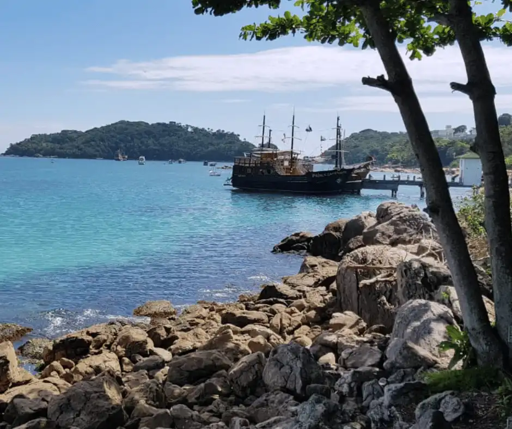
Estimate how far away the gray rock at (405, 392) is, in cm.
523.8
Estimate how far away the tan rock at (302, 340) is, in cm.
919.5
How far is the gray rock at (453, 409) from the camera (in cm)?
475.0
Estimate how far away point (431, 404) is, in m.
4.871
